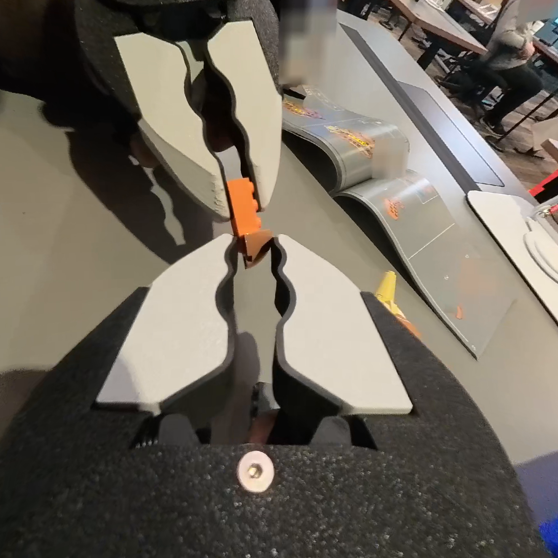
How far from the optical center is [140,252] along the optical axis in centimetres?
18.6

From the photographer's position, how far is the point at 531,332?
32.6cm

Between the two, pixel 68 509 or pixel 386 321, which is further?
pixel 386 321

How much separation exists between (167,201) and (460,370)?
0.847ft

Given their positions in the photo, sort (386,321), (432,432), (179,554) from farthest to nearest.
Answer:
1. (386,321)
2. (432,432)
3. (179,554)

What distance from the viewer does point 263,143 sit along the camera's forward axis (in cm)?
13.6

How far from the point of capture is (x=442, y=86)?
3.640m

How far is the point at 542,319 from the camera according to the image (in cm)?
34.7

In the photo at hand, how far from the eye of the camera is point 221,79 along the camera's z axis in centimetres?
13.4

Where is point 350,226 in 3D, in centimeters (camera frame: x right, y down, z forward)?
(6.5, -5.1, 28.9)

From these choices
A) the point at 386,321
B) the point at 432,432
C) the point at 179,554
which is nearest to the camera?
the point at 179,554

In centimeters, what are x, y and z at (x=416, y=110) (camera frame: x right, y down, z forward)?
(22.9, -28.9, 51.9)

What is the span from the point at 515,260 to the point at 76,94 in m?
0.467

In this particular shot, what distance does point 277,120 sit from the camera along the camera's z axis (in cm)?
13.9

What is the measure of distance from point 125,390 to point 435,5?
3.386 metres

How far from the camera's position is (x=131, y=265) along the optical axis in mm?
179

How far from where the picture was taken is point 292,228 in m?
0.255

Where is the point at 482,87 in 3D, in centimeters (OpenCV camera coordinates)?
(224.0, -215.6, 344.9)

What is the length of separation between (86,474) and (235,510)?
0.024 metres

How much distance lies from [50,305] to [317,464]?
0.522ft

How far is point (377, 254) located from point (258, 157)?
181mm

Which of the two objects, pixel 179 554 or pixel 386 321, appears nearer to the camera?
pixel 179 554

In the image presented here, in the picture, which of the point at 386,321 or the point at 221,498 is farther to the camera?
the point at 386,321
